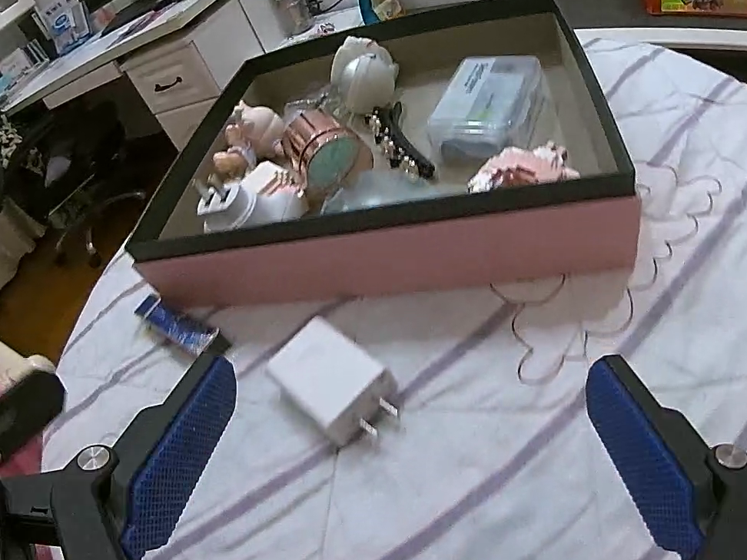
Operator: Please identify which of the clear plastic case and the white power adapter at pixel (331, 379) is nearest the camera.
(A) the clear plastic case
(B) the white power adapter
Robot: (B) the white power adapter
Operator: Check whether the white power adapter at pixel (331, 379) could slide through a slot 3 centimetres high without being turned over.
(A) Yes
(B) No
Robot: (A) Yes
